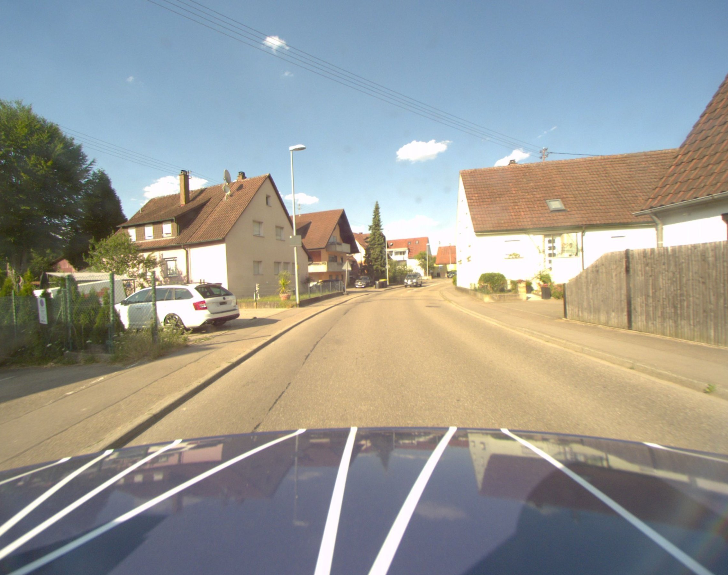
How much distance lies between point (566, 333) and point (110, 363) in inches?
432

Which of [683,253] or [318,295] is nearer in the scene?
[683,253]

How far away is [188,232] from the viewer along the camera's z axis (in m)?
19.7

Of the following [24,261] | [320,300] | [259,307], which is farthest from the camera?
[24,261]

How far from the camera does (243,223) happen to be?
19.3 m

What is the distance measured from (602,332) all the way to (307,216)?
39.1 meters

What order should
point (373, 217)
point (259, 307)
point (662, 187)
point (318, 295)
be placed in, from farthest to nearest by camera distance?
1. point (373, 217)
2. point (318, 295)
3. point (259, 307)
4. point (662, 187)

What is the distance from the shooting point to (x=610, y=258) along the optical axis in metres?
18.8

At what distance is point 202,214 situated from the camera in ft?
68.4

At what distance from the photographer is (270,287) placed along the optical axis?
71.8 feet

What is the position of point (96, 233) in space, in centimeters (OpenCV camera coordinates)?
(-2928, -589, 3076)

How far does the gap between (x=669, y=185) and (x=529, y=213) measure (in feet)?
44.4

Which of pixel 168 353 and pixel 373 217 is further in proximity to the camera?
pixel 373 217

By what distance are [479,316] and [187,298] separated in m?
11.3

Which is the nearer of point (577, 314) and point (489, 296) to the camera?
point (577, 314)

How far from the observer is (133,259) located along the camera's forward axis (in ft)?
57.0

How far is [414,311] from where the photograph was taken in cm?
1567

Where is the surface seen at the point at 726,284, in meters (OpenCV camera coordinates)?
(6.05, -0.06, 5.13)

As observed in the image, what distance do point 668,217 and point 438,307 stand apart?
11367 mm

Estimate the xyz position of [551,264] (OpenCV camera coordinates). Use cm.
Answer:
(1133, -143, 1820)

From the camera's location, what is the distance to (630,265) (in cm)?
669

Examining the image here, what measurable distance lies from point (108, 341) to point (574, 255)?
23.1m

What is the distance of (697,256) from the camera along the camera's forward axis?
666 centimetres
